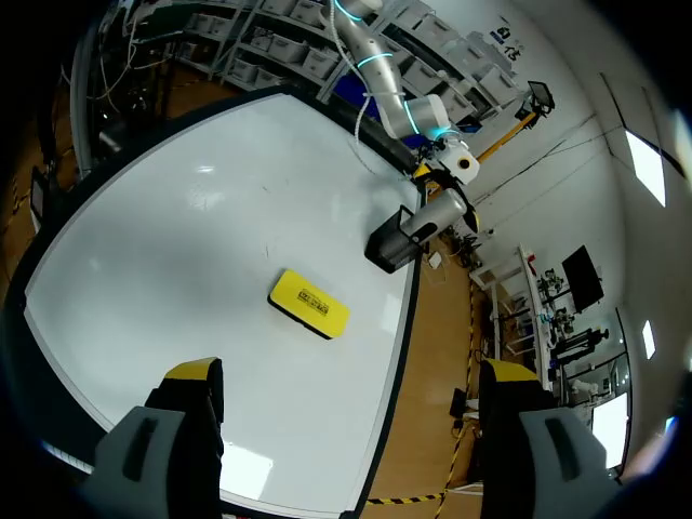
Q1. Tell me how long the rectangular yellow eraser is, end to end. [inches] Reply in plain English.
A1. 4.2 inches or so.

